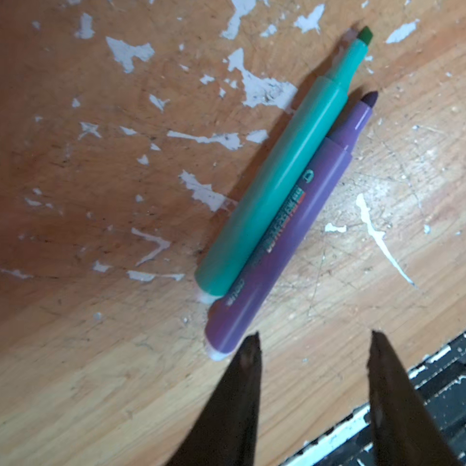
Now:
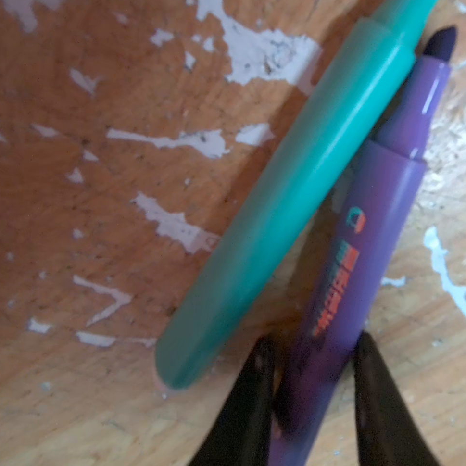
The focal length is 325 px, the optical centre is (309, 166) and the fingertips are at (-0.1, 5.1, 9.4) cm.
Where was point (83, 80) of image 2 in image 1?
[157, 101]
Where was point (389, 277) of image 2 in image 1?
[336, 226]
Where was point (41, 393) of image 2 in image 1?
[93, 321]
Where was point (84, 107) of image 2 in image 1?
[155, 117]
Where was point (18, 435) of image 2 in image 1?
[69, 359]
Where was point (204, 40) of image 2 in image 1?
[231, 81]
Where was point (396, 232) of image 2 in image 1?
[339, 189]
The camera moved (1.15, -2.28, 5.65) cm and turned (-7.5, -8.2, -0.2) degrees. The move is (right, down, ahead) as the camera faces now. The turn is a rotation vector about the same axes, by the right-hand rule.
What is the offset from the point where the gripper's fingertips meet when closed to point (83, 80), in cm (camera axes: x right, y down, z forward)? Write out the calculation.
Same point in image 1: (157, 101)
Lens distortion: small
With the camera's turn undone = (157, 101) rotated by (7.5, 8.2, 0.2) degrees = (207, 60)
Disparity in x = 207 - 83 = 124 px
Pixels from centre = 207 - 309 = -102 px
Depth = (focal length · move right - pixels from centre · move ahead) / disparity = (325 · 1.15 - (-102) · 5.65) / 124 = (373.75 - (-576.3)) / 124 = 950.05 / 124 = 7.7 cm
Right of the camera = (x - centre x) · depth / focal length = (83 - 309) · 7.7 / 325 = -5.4 cm
Down from the camera = (y - centre y) · depth / focal length = (80 - 166) · 7.7 / 325 = -2.0 cm
Offset = (right, down, depth) - fingertips = (-5.4, -2.0, 7.7) - (-0.1, 5.1, 9.4) = (-5.3, -7.1, -1.7) cm
Would closing now pinch that exact spot? no
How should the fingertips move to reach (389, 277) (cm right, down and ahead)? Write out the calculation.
Same point in image 1: (336, 226)
Lens distortion: small
With the camera's turn undone = (336, 226) rotated by (7.5, 8.2, 0.2) degrees = (383, 184)
Disparity in y = 184 - 277 = -93 px
Pixels from centre = 184 - 166 = 18 px
Depth = (focal length · move down - pixels from centre · move ahead) / disparity = (325 · (-2.28) - 18 · 5.65) / (-93) = (-741 - 101.7) / (-93) = -842.7 / (-93) = 9.1 cm
Right of the camera ≈ 2.2 cm
Down from the camera ≈ 2.9 cm
Offset = (right, down, depth) - fingertips = (2.2, 2.9, 9.1) - (-0.1, 5.1, 9.4) = (2.3, -2.2, -0.3) cm
Would closing now pinch that exact spot? no
